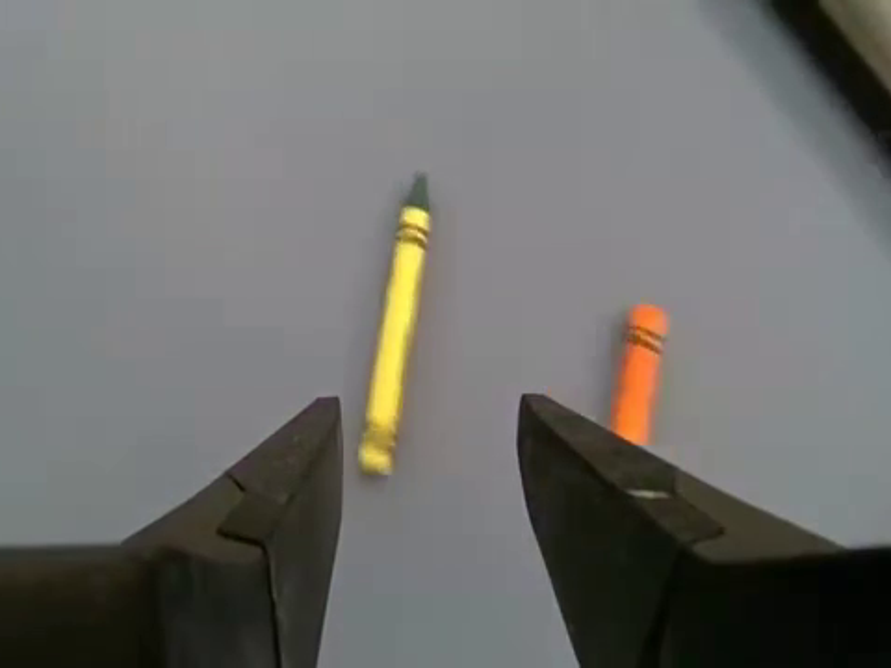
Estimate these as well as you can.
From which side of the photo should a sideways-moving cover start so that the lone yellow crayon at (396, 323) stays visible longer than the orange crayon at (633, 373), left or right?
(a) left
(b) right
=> b
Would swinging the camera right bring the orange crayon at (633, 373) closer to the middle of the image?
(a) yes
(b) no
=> a
